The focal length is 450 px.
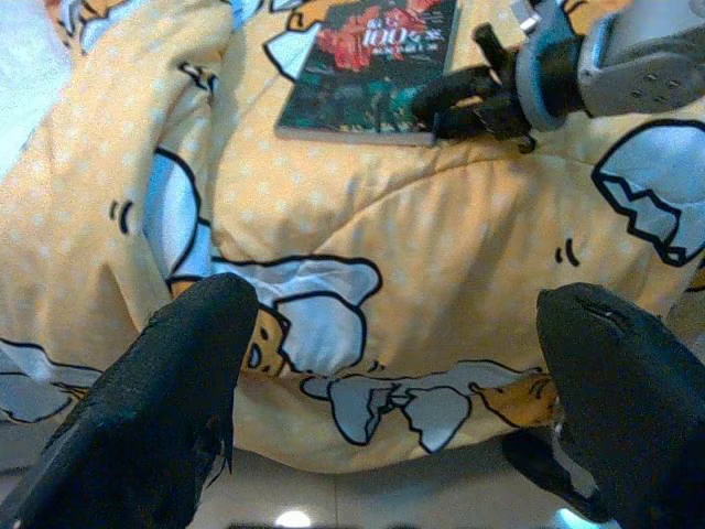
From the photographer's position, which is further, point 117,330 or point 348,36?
point 348,36

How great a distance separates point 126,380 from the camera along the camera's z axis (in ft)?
0.203

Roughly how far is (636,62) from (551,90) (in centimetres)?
5.5

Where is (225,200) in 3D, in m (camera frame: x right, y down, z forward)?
(-0.113, -0.056, 0.378)

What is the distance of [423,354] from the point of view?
457 mm

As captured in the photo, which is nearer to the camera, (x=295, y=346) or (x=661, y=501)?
(x=661, y=501)

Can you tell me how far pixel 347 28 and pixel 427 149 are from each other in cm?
18.3

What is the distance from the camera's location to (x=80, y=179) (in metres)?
0.358

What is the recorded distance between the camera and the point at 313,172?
0.370 metres

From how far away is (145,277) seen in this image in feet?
1.176

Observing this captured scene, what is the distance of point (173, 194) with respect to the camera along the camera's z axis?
36.4cm

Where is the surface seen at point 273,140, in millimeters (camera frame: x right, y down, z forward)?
(-75, -109, 390)

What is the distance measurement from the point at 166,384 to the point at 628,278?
1.417 ft

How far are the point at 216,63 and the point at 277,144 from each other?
0.373ft

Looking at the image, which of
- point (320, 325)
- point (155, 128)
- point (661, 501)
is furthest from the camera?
point (320, 325)

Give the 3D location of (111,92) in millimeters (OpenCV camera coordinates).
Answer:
(-210, -147, 377)

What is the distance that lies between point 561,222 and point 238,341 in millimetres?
353

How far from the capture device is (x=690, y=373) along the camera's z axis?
66 millimetres

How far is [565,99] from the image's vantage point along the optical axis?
29.3 cm

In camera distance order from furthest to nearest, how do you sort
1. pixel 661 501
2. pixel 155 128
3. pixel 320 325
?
pixel 320 325
pixel 155 128
pixel 661 501

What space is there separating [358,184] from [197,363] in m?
0.304

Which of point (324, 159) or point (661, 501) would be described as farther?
point (324, 159)

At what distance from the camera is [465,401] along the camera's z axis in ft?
2.015
